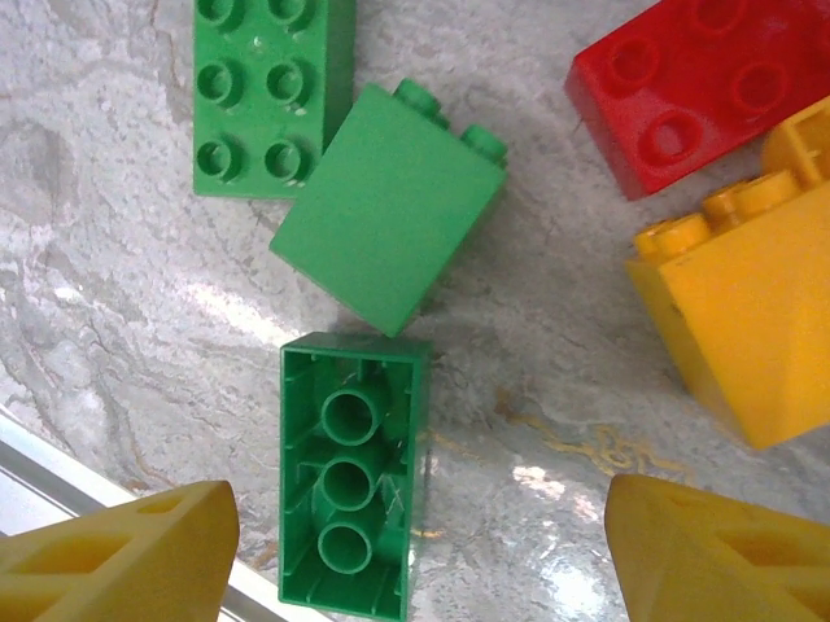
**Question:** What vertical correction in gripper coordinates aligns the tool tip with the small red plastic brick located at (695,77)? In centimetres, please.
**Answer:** For the arm to point straight at the small red plastic brick located at (695,77), its up/down shift in the end effector's frame is 7.2 centimetres up.

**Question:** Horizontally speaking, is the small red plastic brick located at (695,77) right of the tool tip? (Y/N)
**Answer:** Y

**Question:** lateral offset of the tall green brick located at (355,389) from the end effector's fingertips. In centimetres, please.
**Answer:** Should be 1.5 centimetres to the left.

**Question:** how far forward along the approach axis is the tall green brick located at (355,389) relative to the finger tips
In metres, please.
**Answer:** Estimated 0.027 metres.

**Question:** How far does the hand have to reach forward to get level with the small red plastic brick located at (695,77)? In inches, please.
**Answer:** The small red plastic brick located at (695,77) is 1.4 inches ahead.

